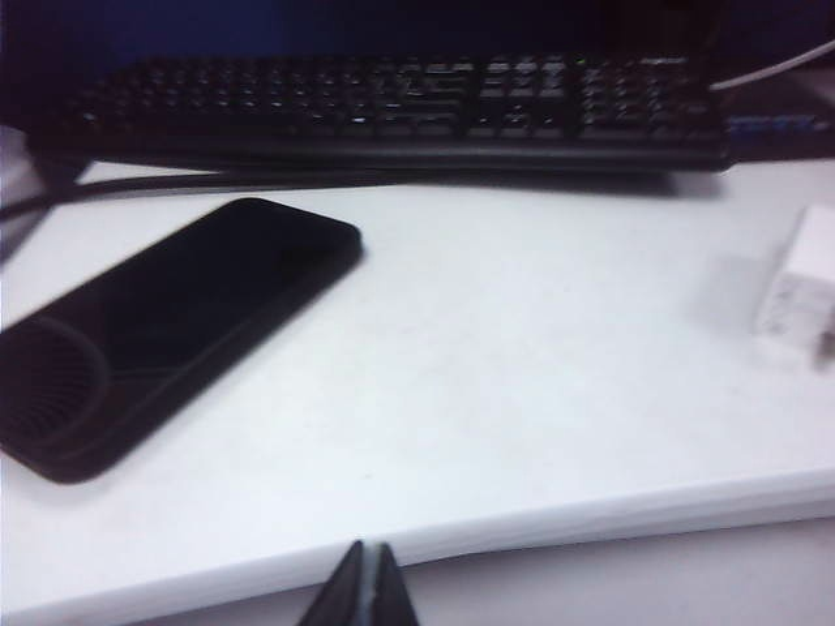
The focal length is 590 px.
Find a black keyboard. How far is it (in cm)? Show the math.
Position in the image: (509, 111)
Edge pixels: (56, 112), (716, 112)
Size in pixels = 716 - 56 = 660 px
Real size ~ 43.0 cm
Distance from the camera = focal length * real size / size in pixels = 590 * 43.0 / 660 = 38.4 cm
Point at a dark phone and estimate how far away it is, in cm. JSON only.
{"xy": [102, 364], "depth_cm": 21.4}
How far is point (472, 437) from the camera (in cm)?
20.2
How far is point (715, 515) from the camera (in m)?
0.191
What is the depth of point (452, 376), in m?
0.225
